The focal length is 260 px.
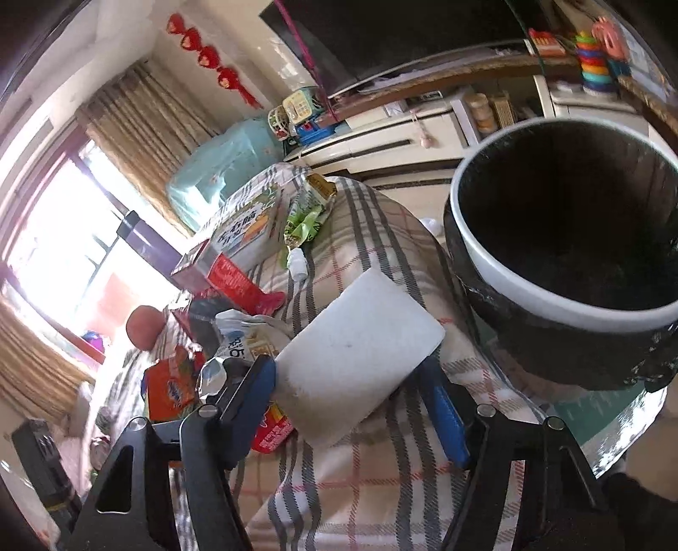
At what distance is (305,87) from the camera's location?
115.2 centimetres

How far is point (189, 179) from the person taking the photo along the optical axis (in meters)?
1.585

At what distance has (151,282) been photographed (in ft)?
9.331

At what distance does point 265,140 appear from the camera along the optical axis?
57.25 inches

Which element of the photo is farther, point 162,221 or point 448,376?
point 162,221

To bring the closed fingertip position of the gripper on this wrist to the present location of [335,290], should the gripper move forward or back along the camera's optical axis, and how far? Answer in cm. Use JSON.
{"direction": "forward", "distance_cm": 6.5}

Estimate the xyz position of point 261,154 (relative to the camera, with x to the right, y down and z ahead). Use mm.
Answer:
(-539, -888, 1466)

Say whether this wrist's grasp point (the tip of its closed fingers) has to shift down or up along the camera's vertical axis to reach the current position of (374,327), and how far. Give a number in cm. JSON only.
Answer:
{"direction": "up", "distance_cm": 2.2}

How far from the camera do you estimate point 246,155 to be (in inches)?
57.31

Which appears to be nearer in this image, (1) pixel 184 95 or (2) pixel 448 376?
(2) pixel 448 376

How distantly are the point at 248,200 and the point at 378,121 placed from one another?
0.852 m

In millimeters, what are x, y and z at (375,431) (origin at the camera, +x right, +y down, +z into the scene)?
(16, 71, 117)

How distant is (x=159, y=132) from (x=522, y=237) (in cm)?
270.5

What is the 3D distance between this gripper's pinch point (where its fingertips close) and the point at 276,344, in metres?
0.046

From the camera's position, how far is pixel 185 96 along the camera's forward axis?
1635 millimetres

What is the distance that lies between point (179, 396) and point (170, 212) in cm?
230.2

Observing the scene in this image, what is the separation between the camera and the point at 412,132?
933mm

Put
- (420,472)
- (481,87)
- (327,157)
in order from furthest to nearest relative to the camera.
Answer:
(327,157)
(481,87)
(420,472)

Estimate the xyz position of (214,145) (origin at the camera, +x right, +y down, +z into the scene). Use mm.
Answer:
(-1015, -1137, 1626)

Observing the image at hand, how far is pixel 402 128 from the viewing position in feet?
3.081

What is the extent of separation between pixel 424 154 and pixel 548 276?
3.391ft

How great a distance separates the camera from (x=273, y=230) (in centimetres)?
30.5

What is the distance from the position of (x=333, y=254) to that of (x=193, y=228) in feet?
7.374

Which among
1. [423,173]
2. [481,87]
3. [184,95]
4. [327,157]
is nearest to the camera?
[481,87]

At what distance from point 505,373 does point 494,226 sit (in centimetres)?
12.5

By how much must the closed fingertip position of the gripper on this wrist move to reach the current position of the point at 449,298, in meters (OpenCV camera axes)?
(0.063, -0.032, 0.021)

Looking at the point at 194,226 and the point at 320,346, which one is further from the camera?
the point at 194,226
